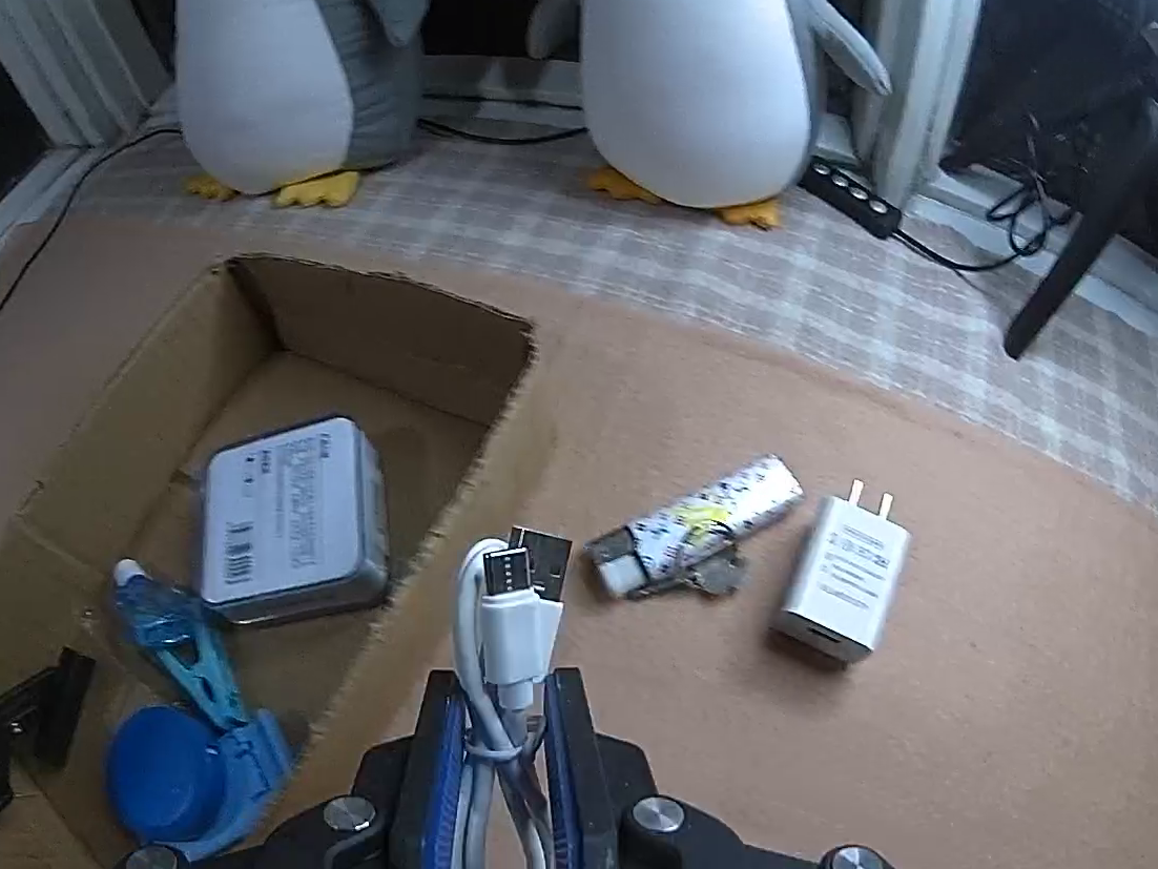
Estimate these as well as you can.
Input: Pick the boxy white charger as your reference: is the open cardboard box at (469, 509) to the left or to the right in the frame?
(A) right (B) left
Output: (B) left
Input: Does the patterned stick-shaped lighter come in wider than 2cm?
(A) Yes (B) No
Output: (A) Yes
Input: To end up at the open cardboard box at (469, 509), should the patterned stick-shaped lighter be nudged left or right?
(A) left (B) right
Output: (A) left
